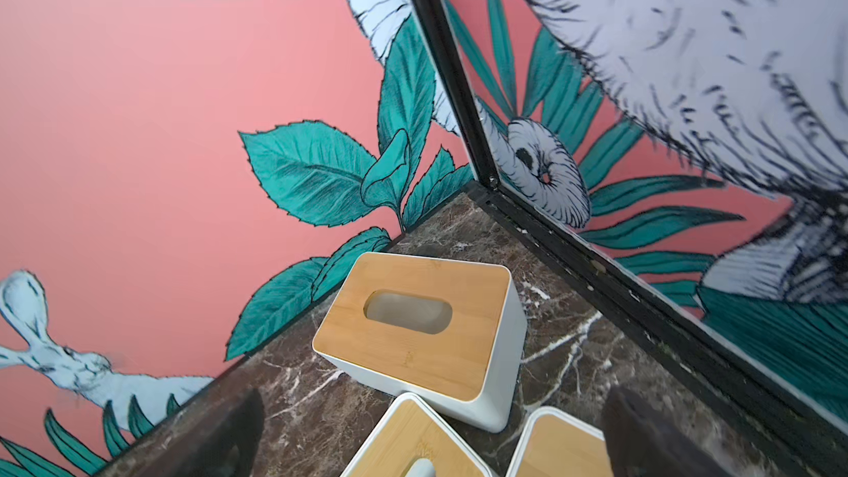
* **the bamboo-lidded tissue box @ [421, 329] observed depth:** 35.1 centimetres
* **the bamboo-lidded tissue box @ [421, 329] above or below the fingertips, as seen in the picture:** above
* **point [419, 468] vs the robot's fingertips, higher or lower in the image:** lower
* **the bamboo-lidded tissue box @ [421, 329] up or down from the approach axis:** down
